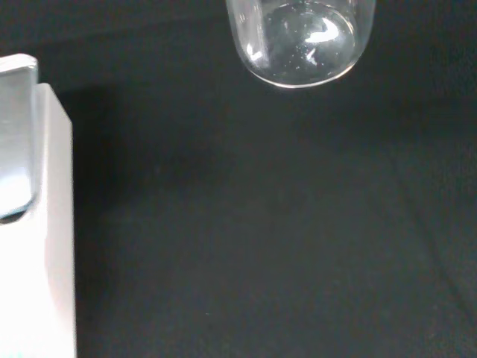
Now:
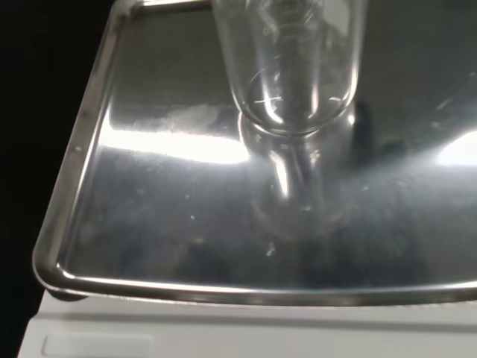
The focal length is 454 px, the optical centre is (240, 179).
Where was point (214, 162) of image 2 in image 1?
out of view
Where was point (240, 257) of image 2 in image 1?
out of view
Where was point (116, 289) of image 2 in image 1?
out of view
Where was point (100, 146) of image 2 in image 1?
out of view
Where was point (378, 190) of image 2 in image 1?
out of view
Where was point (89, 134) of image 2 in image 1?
out of view
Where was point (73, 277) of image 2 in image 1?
out of view
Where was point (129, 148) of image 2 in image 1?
out of view
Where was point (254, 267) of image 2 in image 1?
out of view
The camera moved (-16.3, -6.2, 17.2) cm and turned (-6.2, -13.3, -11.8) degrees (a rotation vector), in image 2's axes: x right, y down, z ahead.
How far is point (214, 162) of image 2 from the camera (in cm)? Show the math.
In image 1: out of view, so can't triangulate
Depth ~ 17.9 cm
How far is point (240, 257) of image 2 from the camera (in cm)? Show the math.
In image 1: out of view, so can't triangulate
Depth ~ 15.5 cm
